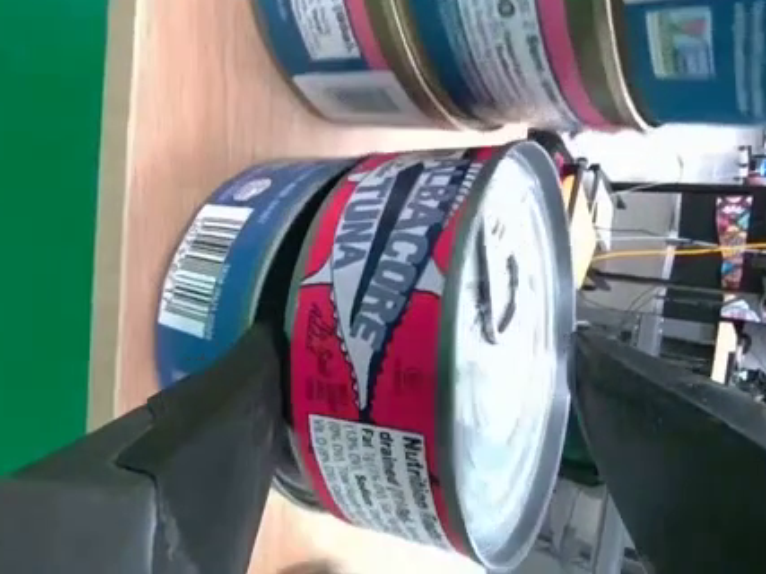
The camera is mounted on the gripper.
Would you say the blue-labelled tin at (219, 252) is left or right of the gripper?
left

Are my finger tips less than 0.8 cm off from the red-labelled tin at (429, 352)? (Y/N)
N

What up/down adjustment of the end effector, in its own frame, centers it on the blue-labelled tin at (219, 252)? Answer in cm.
up 1.5 cm

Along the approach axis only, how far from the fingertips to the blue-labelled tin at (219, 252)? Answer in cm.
1.5 cm

